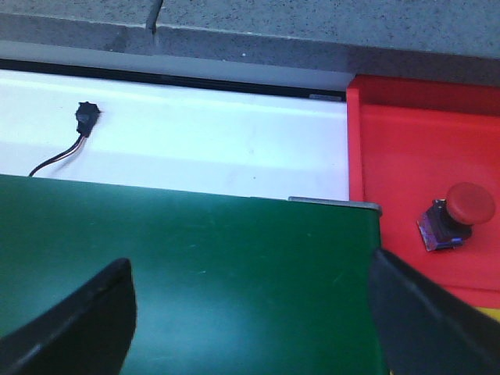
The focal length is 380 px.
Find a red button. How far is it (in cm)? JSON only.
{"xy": [469, 202], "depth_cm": 31.5}
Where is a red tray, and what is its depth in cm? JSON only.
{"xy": [424, 137], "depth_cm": 44.0}
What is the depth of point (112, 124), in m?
0.445
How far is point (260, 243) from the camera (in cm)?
30.6
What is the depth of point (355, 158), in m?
0.390
